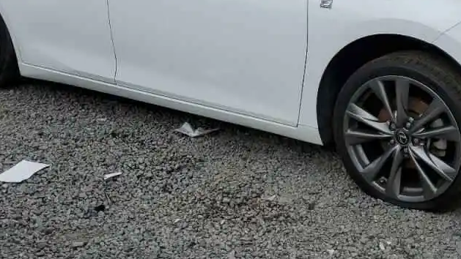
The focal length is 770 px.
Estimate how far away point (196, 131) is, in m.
4.37
